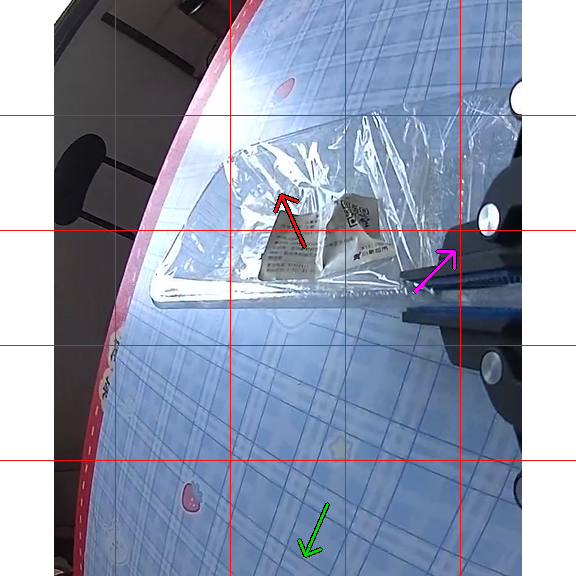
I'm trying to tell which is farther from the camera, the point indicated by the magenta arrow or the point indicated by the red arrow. the point indicated by the red arrow
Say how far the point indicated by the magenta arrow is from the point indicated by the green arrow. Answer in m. 0.199 meters
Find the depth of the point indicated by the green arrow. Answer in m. 0.194 meters
